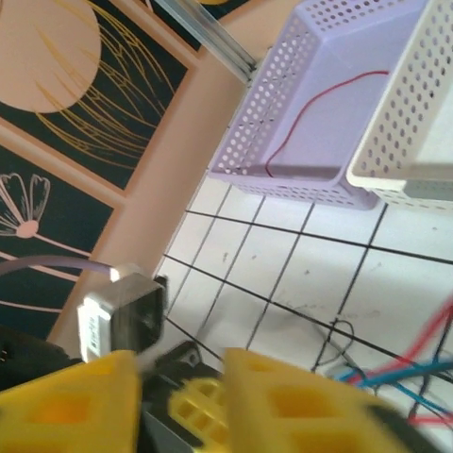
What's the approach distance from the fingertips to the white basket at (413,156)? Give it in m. 0.338 m
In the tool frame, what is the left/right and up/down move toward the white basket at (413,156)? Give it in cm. right 26.7 cm and down 3.7 cm
